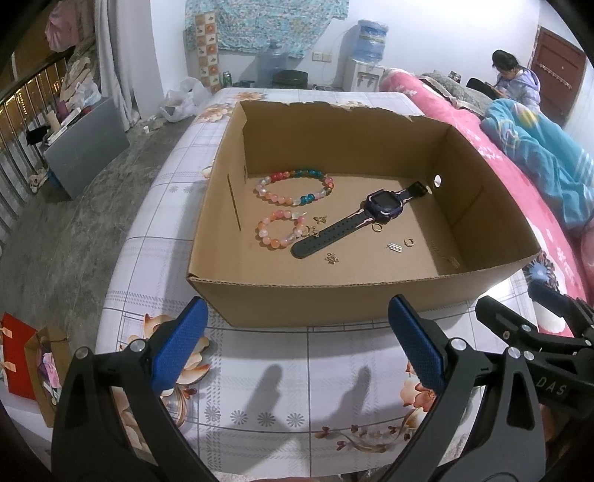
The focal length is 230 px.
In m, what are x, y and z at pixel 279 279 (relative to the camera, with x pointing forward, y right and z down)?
(0.228, -0.019, 0.044)

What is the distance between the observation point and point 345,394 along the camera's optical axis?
0.543 ft

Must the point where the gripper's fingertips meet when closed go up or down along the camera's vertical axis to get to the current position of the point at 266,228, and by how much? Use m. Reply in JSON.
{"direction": "up", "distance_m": 0.044}

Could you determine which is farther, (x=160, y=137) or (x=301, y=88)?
(x=301, y=88)

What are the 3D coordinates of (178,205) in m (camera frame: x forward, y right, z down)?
(0.274, -0.161, -0.040)

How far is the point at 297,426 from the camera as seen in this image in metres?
0.147

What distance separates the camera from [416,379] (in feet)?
0.560

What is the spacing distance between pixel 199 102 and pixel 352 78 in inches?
49.38

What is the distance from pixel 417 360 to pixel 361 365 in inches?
5.18

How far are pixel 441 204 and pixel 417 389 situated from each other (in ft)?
0.864

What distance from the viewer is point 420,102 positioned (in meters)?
0.538

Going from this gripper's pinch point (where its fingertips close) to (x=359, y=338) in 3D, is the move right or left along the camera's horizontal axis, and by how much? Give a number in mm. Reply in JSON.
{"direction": "right", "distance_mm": 58}

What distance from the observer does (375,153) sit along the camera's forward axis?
295 millimetres

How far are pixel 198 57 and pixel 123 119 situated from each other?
0.796 metres

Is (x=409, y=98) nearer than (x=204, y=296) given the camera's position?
No

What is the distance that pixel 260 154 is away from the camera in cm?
28.7

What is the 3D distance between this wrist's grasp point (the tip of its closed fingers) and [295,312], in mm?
29

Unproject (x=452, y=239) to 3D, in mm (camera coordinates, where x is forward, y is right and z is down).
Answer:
(269, 218, 5)

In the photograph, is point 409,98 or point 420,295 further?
point 409,98

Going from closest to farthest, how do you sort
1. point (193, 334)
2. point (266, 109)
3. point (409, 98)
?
point (193, 334)
point (266, 109)
point (409, 98)

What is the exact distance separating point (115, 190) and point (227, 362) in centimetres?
125.4

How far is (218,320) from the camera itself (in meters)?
0.199

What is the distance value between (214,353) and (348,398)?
0.129m

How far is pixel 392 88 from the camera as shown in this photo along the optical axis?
2.186ft

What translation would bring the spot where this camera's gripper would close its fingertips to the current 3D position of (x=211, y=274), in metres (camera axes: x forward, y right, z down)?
(0.005, -0.055, -0.011)

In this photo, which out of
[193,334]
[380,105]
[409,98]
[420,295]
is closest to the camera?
[193,334]

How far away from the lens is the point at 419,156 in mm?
297
